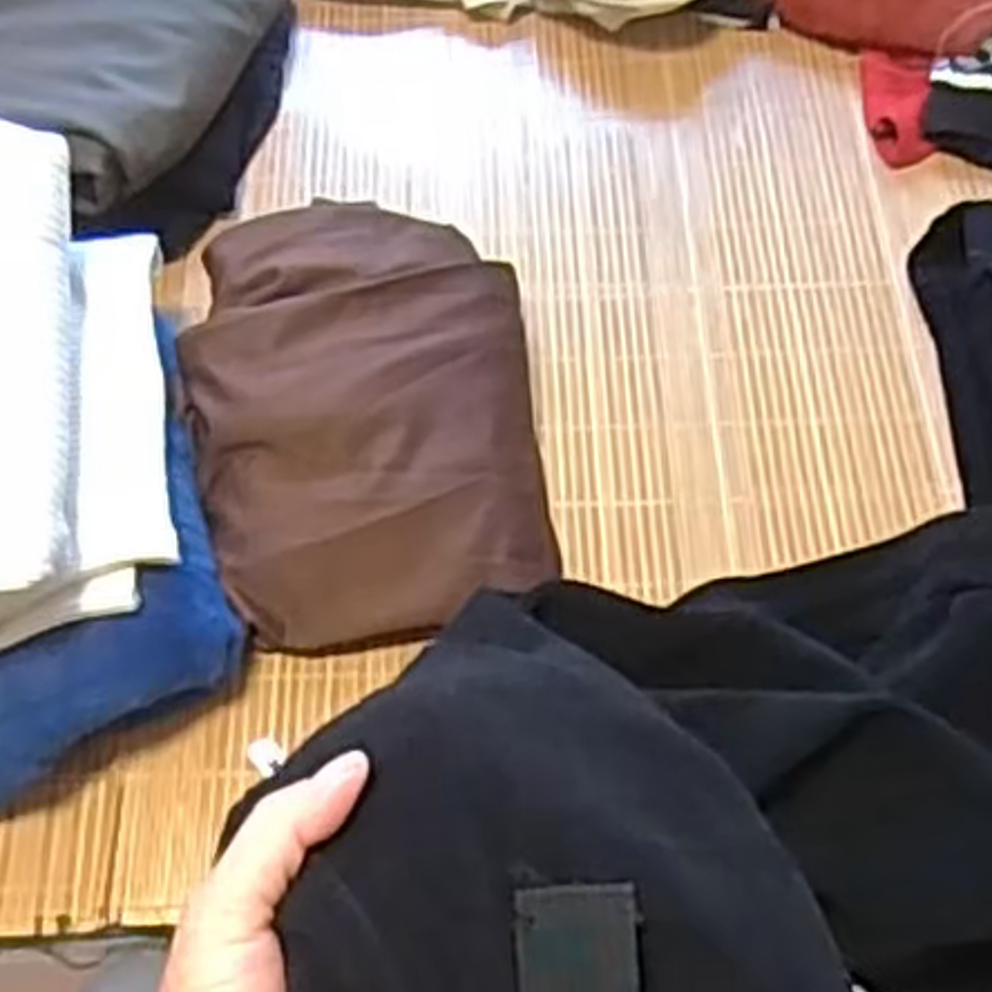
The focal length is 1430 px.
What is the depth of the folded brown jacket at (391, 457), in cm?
77.2
